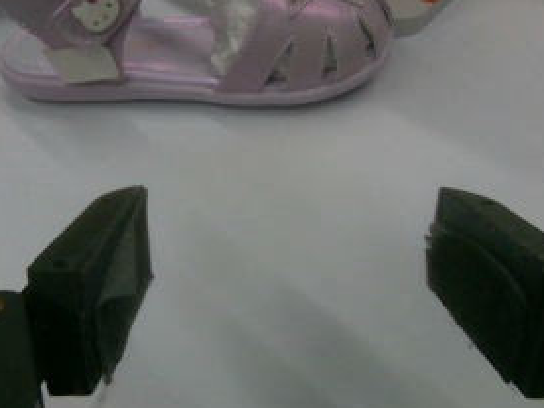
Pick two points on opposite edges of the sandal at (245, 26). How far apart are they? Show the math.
Actual size ~ 15.0 cm
Edge pixels: (22, 26), (391, 26)
Apparent size = 391 - 22 = 369 px
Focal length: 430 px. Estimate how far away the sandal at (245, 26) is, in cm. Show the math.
Depth = focal length * actual size / apparent size = 430 * 15.0 / 369 = 17.5 cm
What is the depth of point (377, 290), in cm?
13.9
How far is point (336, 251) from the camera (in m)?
0.147
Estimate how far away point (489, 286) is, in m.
0.076
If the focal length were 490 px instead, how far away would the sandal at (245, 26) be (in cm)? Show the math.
Depth = focal length * actual size / apparent size = 490 * 15.0 / 369 = 19.9 cm
